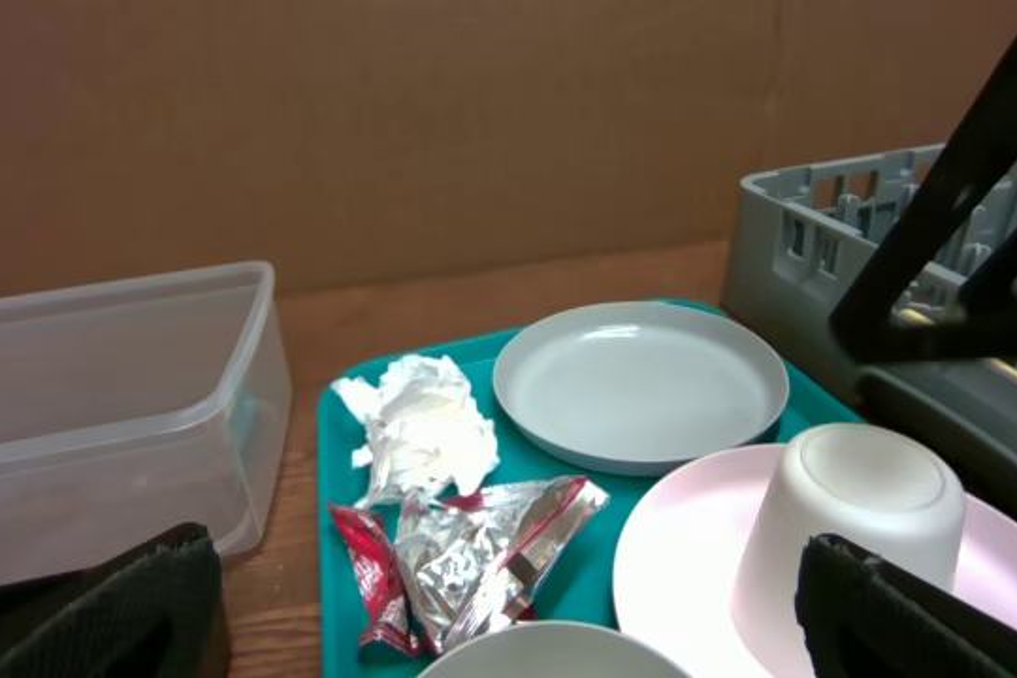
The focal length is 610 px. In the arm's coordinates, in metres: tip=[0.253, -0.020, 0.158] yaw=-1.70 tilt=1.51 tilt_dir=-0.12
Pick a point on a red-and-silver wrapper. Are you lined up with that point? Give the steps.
Red-and-silver wrapper: pixel (481, 543)
Spot straight below the gripper: below the picture
Offset right in the picture ~ -0.024 m
Offset up in the picture ~ 0.129 m
Picture right, in the arm's axes = (cos(yaw), sin(yaw)) = (cos(-1.70), sin(-1.70)) = (-0.129, -0.992)
Picture up, in the arm's axes = (-sin(yaw), cos(yaw)) = (0.992, -0.129)
Move = offset right * picture right + offset up * picture up = -0.024 * (-0.129, -0.992) + 0.129 * (0.992, -0.129) = (0.131, 0.007) m
Target = tip + move = (0.253, -0.020) + (0.131, 0.007) = (0.384, -0.013) m
Length of the move = sqrt(0.131**2 + 0.007**2) = 0.131 m
Lined up (within 0.02 m)? 0.131 >= 0.02, so no
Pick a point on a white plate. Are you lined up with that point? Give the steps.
White plate: pixel (641, 385)
Spot straight below the gripper: below the picture
Offset right in the picture ~ 0.076 m
Offset up in the picture ~ 0.284 m
Picture right, in the arm's axes = (cos(yaw), sin(yaw)) = (cos(-1.70), sin(-1.70)) = (-0.129, -0.992)
Picture up, in the arm's axes = (-sin(yaw), cos(yaw)) = (0.992, -0.129)
Move = offset right * picture right + offset up * picture up = 0.076 * (-0.129, -0.992) + 0.284 * (0.992, -0.129) = (0.272, -0.112) m
Target = tip + move = (0.253, -0.020) + (0.272, -0.112) = (0.525, -0.132) m
Length of the move = sqrt(0.272**2 + (-0.112)**2) = 0.294 m
Lined up (within 0.02 m)? 0.294 >= 0.02, so no
